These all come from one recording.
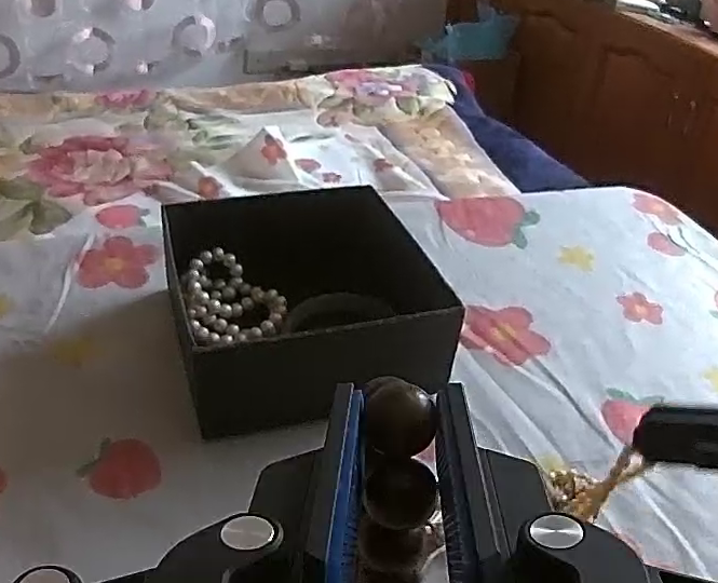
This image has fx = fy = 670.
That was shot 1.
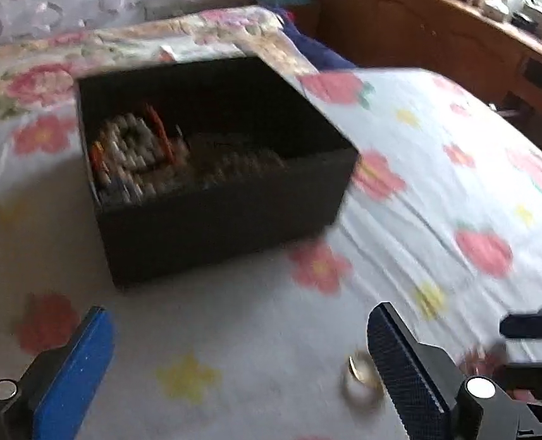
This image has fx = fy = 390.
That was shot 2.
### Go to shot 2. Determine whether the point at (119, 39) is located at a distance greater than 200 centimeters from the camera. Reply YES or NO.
NO

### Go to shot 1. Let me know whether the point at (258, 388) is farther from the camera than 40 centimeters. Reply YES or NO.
NO

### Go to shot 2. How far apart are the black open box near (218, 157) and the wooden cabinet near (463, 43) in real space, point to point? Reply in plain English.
Somewhere around 135.3 centimeters.

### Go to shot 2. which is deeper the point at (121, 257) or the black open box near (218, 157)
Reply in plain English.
The black open box near (218, 157) is deeper.

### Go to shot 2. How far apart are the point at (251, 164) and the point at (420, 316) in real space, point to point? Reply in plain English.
About 13.5 centimeters, straight-line.

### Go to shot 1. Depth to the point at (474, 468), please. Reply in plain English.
About 9.2 centimeters from the camera.

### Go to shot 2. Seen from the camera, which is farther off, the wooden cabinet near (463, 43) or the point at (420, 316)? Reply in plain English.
I think the wooden cabinet near (463, 43).

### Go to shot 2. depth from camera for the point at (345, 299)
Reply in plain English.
The depth is 19.5 centimeters.

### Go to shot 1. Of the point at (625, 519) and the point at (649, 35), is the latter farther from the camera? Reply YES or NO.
YES

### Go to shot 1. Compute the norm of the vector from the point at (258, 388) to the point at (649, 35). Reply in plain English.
Somewhere around 159.6 centimeters.

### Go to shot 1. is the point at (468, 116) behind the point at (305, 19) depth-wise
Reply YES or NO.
NO

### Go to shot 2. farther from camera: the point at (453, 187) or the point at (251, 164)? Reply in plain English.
The point at (453, 187) is more distant.

